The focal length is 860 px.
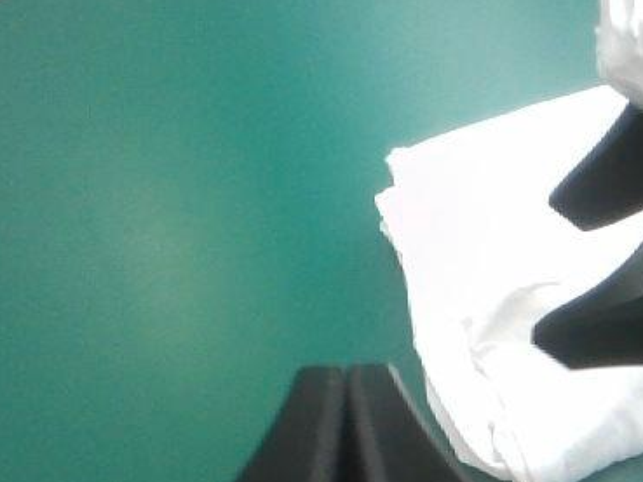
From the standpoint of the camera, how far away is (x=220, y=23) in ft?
1.916

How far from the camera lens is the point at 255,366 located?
0.487 m

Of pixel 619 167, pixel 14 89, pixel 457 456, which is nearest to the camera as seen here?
pixel 619 167

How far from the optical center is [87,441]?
50.4 centimetres

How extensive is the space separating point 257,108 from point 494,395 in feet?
0.799

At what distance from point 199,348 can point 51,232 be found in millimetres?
140

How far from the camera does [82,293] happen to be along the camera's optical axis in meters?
0.541

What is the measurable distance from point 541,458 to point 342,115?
0.236 metres

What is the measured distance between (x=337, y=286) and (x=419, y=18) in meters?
0.180

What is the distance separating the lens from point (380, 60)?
1.750ft

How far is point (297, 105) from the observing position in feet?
1.774

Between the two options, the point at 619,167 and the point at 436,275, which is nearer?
the point at 619,167

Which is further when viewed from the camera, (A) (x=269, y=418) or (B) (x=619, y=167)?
(A) (x=269, y=418)

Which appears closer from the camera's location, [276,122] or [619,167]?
[619,167]

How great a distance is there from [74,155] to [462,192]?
0.267m

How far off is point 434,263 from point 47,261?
25.8 cm

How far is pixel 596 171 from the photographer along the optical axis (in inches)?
11.07

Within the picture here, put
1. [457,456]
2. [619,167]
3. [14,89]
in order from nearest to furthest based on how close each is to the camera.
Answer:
1. [619,167]
2. [457,456]
3. [14,89]

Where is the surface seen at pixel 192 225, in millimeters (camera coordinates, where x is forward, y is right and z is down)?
(533, -79, -10)

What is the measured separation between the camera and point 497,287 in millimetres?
424

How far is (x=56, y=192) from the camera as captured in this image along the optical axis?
22.67 inches

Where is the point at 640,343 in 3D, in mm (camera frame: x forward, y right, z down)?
(269, 99, 32)

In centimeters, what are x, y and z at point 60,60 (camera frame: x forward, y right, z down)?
(61.8, -18.7, -13.0)
